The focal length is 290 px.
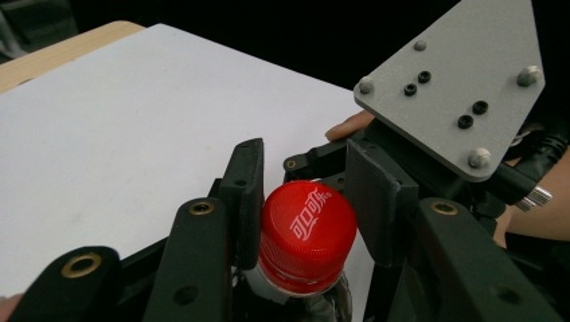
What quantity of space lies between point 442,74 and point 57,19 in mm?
2196

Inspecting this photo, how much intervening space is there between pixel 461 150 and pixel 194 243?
8.6 cm

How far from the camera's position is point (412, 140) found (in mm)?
102

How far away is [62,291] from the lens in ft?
0.17

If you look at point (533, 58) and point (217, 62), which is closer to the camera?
point (533, 58)

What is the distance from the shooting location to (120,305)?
0.202 ft

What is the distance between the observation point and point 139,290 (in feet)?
0.22

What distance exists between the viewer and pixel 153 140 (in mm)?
355

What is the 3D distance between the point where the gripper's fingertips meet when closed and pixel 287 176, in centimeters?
6.5

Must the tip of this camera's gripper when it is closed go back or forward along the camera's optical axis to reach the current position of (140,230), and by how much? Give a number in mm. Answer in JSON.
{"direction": "forward", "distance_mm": 165}

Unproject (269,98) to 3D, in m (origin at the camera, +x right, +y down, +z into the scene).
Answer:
(-0.024, -0.097, 0.452)

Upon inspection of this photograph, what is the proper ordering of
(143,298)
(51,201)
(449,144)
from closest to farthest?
(143,298) → (449,144) → (51,201)

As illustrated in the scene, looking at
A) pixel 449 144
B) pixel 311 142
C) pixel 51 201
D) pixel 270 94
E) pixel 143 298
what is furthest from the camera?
pixel 270 94

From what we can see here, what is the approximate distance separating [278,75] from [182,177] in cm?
26.1

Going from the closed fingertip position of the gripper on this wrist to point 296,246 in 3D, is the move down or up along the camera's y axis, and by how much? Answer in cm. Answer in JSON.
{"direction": "down", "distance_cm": 1.9}

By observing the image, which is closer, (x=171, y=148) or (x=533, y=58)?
(x=533, y=58)

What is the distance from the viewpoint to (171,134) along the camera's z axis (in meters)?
0.37

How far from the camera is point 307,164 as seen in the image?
17.2 centimetres

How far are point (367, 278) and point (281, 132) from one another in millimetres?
215

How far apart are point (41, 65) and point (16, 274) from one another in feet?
1.18

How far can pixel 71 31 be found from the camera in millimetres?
1596

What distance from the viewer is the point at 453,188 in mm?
112

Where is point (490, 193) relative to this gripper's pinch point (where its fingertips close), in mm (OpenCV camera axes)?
(86, 8, 22)

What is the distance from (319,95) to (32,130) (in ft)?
1.26

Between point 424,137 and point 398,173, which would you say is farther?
point 424,137

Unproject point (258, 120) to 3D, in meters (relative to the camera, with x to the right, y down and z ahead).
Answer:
(-0.037, -0.058, 0.415)

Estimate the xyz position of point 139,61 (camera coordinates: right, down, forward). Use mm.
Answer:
(-230, -158, 457)
